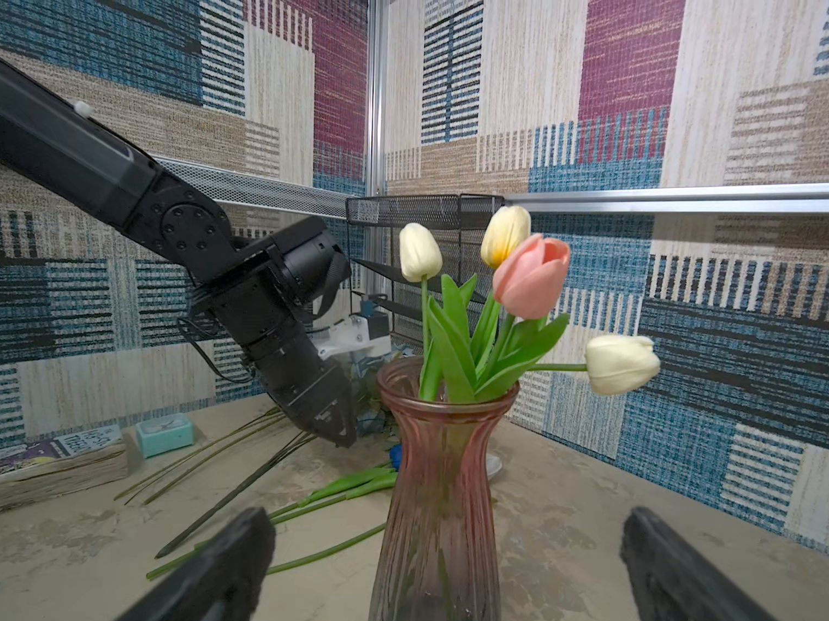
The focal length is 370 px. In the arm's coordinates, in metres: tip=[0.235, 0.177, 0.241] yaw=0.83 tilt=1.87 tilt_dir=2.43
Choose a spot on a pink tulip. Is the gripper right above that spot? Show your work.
Pink tulip: at (531, 274)
Where the gripper would land: below the image
Error right in the image ≈ 0.036 m
Error up in the image ≈ 0.090 m
Image right, in the arm's axes = (cos(yaw), sin(yaw)) = (cos(0.83), sin(0.83)) = (0.675, 0.738)
Image up, in the arm's axes = (-sin(yaw), cos(yaw)) = (-0.738, 0.675)
Move = error right · image right + error up · image up = 0.036 · (0.675, 0.738) + 0.090 · (-0.738, 0.675) = (-0.042, 0.087) m
Target = tip + move = (0.235, 0.177) + (-0.042, 0.087) = (0.193, 0.264) m
Distance to move = √((-0.042)² + 0.087²) = 0.097 m
Lined up (within 0.02 m)? 0.097 ≥ 0.02, so no
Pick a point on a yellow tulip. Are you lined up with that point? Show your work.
Yellow tulip: at (509, 228)
Where the gripper would land: below the image
Error right in the image ≈ 0.039 m
Error up in the image ≈ 0.184 m
Image right, in the arm's axes = (cos(yaw), sin(yaw)) = (cos(0.83), sin(0.83)) = (0.675, 0.738)
Image up, in the arm's axes = (-sin(yaw), cos(yaw)) = (-0.738, 0.675)
Move = error right · image right + error up · image up = 0.039 · (0.675, 0.738) + 0.184 · (-0.738, 0.675) = (-0.109, 0.153) m
Target = tip + move = (0.235, 0.177) + (-0.109, 0.153) = (0.126, 0.330) m
Distance to move = √((-0.109)² + 0.153²) = 0.188 m
Lined up (within 0.02 m)? 0.188 ≥ 0.02, so no
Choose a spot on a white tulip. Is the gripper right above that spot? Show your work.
White tulip: at (622, 360)
Where the gripper would land: below the image
Error right in the image ≈ 0.106 m
Error up in the image ≈ 0.131 m
Image right, in the arm's axes = (cos(yaw), sin(yaw)) = (cos(0.83), sin(0.83)) = (0.675, 0.738)
Image up, in the arm's axes = (-sin(yaw), cos(yaw)) = (-0.738, 0.675)
Move = error right · image right + error up · image up = 0.106 · (0.675, 0.738) + 0.131 · (-0.738, 0.675) = (-0.025, 0.167) m
Target = tip + move = (0.235, 0.177) + (-0.025, 0.167) = (0.210, 0.344) m
Distance to move = √((-0.025)² + 0.167²) = 0.169 m
Lined up (within 0.02 m)? 0.169 ≥ 0.02, so no
